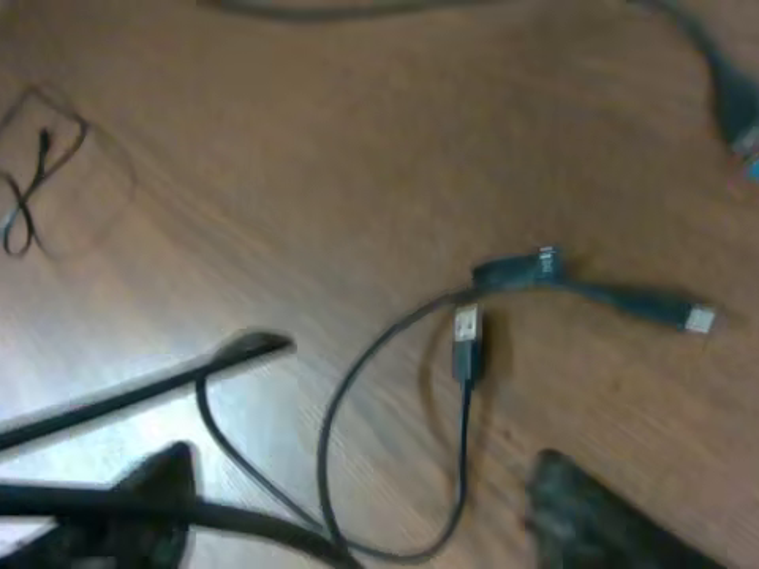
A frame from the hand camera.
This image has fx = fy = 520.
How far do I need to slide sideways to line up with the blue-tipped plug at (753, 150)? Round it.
That's 14 cm to the right.
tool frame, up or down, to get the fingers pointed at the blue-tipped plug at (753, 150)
Go up.
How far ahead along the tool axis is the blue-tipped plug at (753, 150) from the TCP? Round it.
11 cm in the pointing direction.
